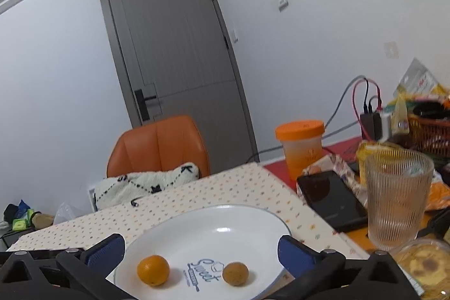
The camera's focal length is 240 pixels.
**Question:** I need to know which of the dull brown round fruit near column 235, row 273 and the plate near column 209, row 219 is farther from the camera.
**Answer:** the plate

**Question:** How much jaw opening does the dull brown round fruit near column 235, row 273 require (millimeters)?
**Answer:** approx. 28 mm

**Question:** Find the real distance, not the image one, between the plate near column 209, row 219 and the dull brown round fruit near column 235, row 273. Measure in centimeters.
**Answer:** approx. 12.4 cm

